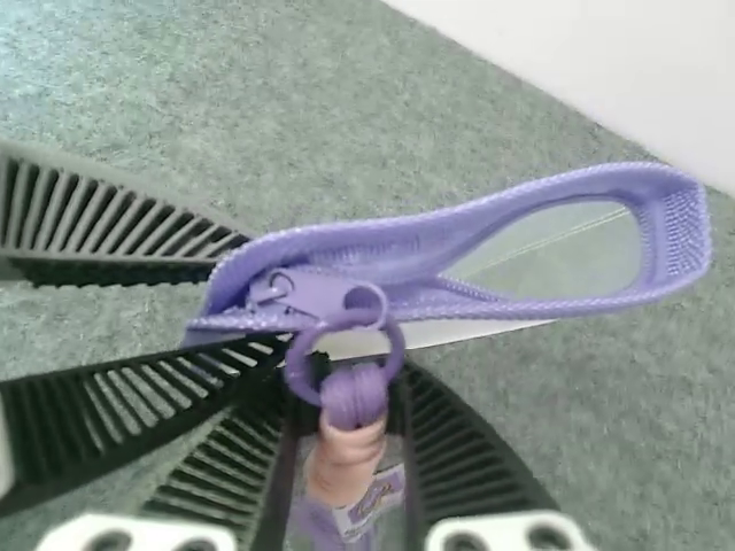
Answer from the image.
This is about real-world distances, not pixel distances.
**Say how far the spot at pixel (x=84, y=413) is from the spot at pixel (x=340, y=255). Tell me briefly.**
It comes to 6.4cm.

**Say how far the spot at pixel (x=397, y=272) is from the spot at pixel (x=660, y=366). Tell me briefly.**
It comes to 29.0cm.

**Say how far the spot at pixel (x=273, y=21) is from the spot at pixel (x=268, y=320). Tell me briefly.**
It comes to 40.0cm.

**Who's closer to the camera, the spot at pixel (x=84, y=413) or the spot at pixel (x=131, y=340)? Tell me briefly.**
The spot at pixel (x=84, y=413) is closer to the camera.

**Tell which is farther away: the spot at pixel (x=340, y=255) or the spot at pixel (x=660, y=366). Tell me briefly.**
The spot at pixel (x=660, y=366) is further away.

